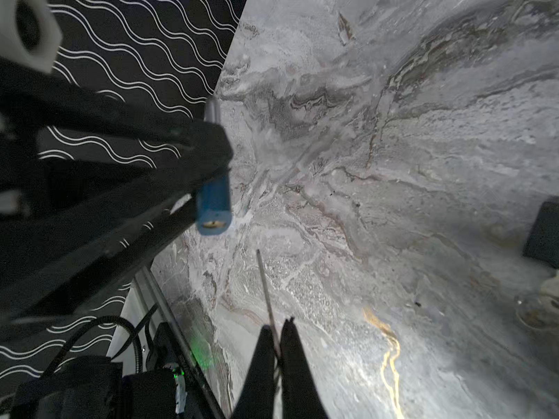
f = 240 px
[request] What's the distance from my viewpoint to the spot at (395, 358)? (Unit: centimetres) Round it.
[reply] Roughly 16 centimetres from the viewpoint.
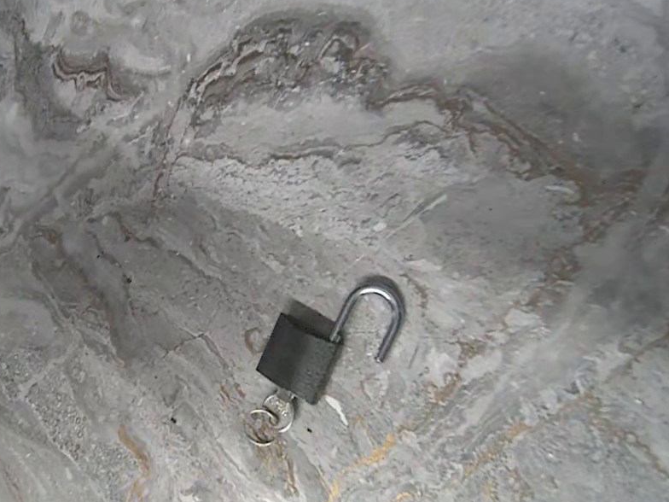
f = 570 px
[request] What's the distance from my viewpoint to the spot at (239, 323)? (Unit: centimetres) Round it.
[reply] Roughly 28 centimetres from the viewpoint.
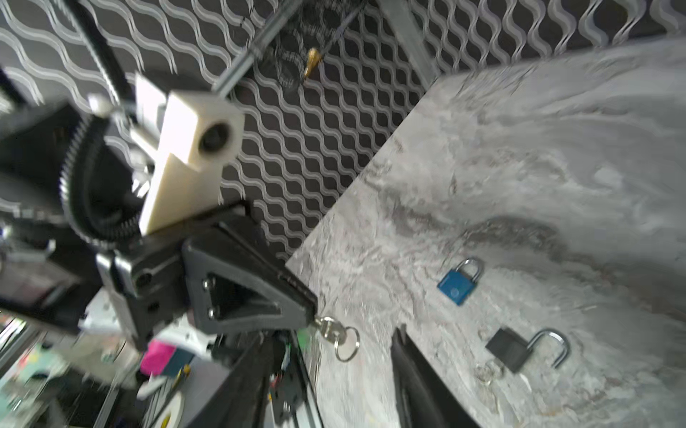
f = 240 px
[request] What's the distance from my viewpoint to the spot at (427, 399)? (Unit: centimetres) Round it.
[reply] Roughly 6 centimetres from the viewpoint.
